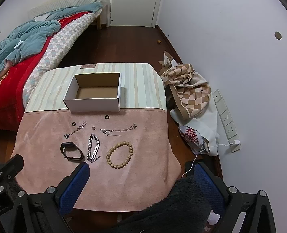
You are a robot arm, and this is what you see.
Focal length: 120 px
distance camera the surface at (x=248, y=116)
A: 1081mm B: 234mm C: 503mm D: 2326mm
C

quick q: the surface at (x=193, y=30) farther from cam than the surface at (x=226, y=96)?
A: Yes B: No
A

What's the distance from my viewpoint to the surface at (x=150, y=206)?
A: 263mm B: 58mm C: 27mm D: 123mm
A

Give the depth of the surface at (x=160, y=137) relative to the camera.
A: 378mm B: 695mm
A

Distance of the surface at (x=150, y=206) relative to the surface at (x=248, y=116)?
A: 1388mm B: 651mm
B

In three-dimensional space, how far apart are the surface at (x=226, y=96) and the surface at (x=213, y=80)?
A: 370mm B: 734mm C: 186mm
C

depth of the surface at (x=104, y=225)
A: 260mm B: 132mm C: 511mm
C

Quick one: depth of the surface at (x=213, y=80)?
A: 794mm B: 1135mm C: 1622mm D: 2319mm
A

